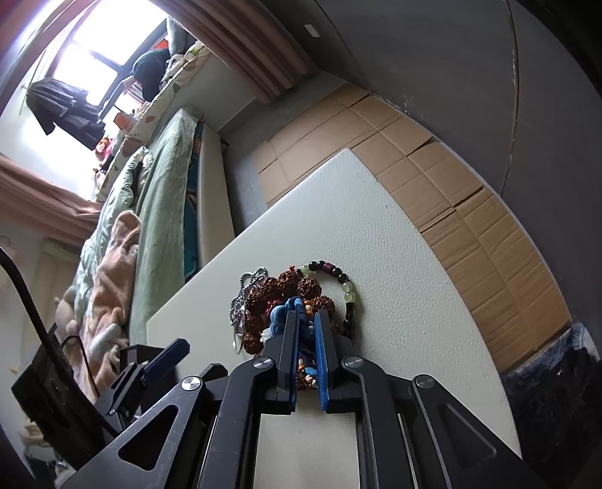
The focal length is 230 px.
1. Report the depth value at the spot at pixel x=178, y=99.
107.1 cm
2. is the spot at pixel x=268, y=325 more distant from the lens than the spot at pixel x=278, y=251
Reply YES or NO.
NO
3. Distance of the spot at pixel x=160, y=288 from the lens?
42.9 cm
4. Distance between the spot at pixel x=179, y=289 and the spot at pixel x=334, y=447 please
46.8 cm
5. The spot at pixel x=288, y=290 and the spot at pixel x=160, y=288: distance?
39.8 cm
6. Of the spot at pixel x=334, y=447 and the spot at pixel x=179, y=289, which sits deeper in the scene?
The spot at pixel x=179, y=289
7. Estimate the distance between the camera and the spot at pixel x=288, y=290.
16.9 cm
